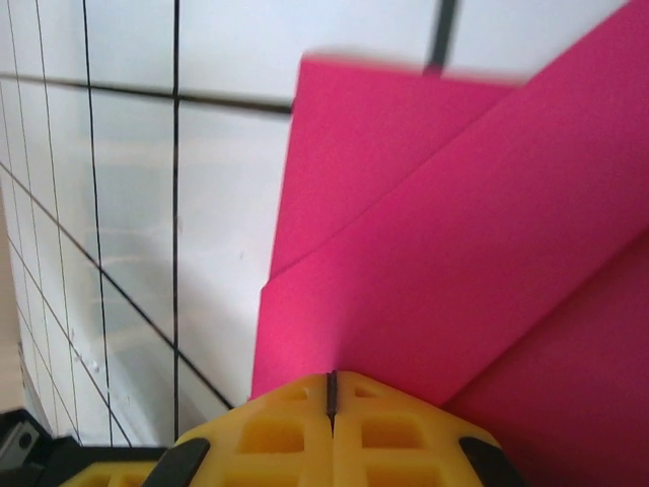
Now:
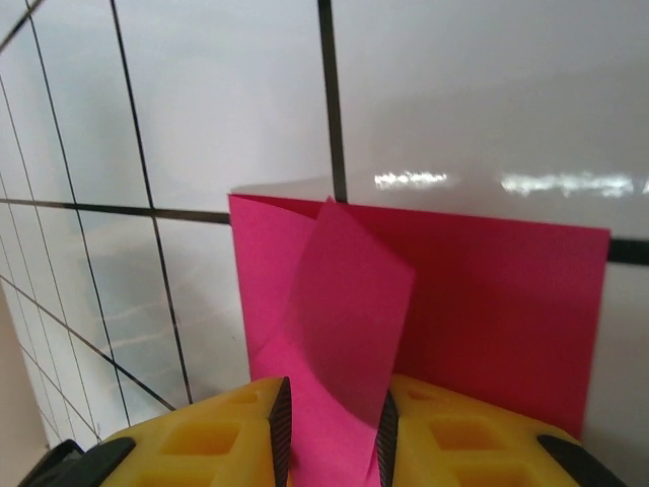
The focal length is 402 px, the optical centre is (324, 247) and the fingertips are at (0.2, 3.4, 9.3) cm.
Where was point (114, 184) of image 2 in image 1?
[135, 51]
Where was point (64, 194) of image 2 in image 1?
[78, 66]
